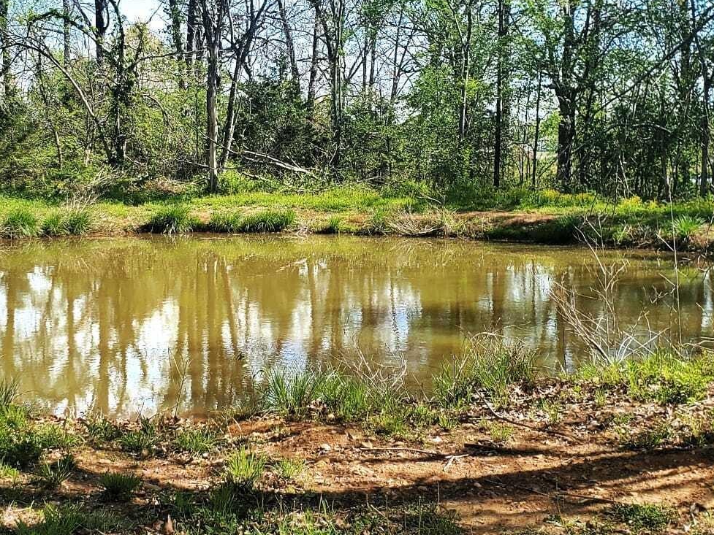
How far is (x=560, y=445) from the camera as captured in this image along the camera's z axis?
5.35 m

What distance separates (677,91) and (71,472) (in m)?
5.07

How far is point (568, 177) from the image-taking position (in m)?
22.3

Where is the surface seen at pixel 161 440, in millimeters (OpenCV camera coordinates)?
(-1536, 1342, 5414)

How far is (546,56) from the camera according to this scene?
21017mm

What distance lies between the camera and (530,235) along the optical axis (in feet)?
57.7

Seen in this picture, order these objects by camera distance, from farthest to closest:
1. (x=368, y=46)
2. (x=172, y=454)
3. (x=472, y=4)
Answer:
(x=368, y=46) > (x=472, y=4) > (x=172, y=454)

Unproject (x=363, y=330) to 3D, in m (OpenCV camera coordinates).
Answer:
(0.04, 0.83, 9.50)

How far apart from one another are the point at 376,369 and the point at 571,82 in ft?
49.8

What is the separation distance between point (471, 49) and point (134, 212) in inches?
451

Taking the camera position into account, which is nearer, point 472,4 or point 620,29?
point 620,29

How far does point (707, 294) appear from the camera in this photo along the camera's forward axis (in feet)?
36.4

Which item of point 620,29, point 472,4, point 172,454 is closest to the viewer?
point 620,29

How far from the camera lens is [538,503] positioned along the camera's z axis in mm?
4345

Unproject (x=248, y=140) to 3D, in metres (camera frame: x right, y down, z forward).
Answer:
(-4.48, -5.17, 28.00)

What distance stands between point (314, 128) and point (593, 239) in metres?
15.4

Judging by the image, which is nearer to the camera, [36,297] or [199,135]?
[36,297]

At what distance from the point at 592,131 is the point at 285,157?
2138cm

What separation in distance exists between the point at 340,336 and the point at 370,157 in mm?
19473

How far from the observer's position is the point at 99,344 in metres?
8.86

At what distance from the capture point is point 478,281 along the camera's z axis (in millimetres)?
12877

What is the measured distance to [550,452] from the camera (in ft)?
17.1

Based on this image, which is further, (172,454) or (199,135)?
(199,135)
